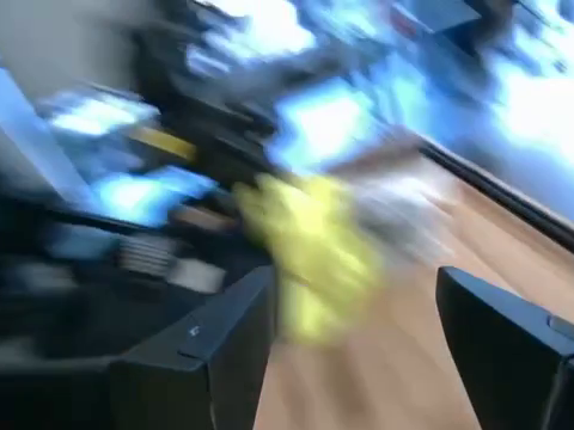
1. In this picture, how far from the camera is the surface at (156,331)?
I'd estimate 20.5 in.
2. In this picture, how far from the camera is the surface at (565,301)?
I'd estimate 16.5 in.
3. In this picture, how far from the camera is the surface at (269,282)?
I'd estimate 3.7 in.
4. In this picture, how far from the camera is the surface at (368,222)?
I'd estimate 23.2 in.
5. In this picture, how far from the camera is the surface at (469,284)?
I'd estimate 3.4 in.
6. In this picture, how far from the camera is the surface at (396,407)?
I'd estimate 15.7 in.
